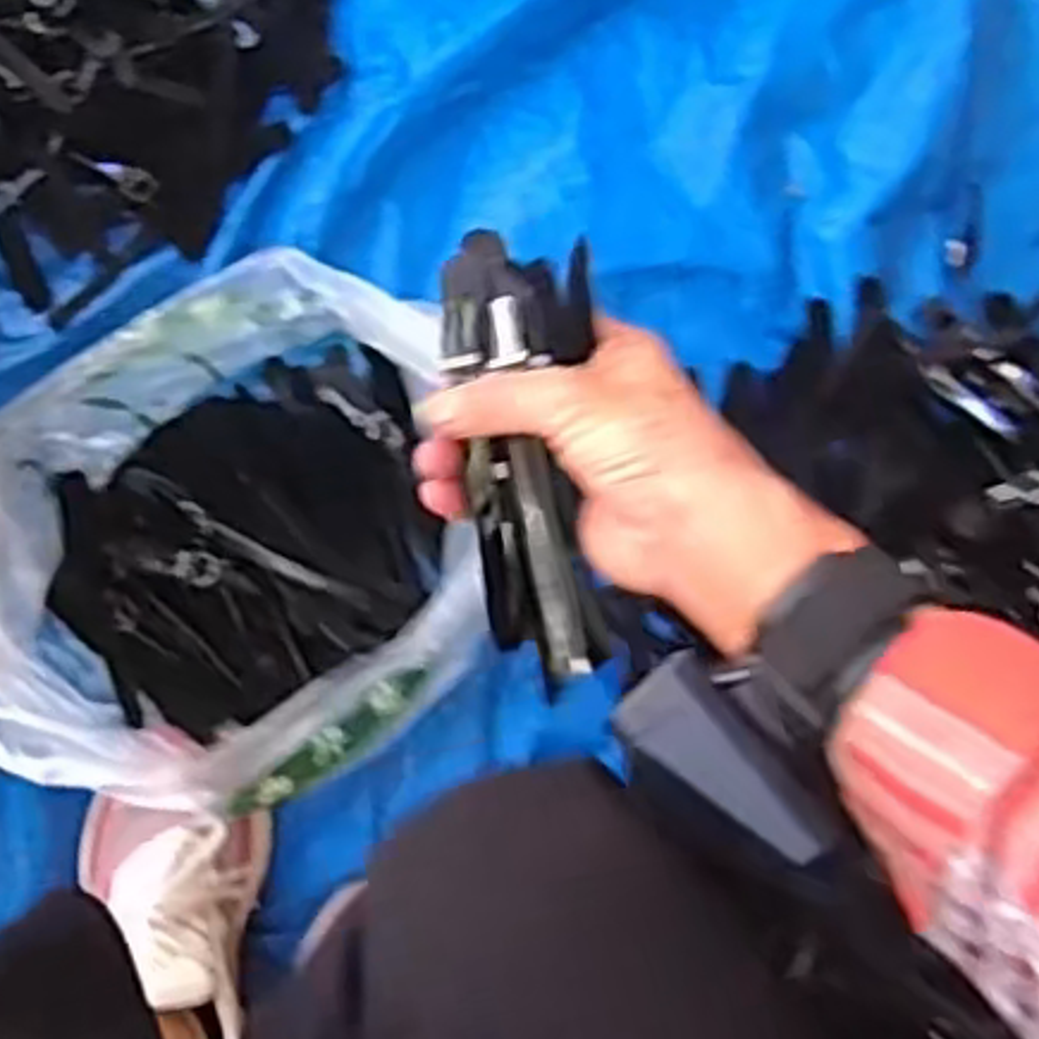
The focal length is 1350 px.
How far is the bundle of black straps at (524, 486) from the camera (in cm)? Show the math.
Opposite edges: (533, 260), (548, 684)
True size: about 14.8 cm
Size in pixels = sqrt((548 - 533)^2 + (684 - 260)^2) = 424 px
Depth = focal length * true size / size in pixels = 1350 * 14.8 / 424 = 47.1 cm
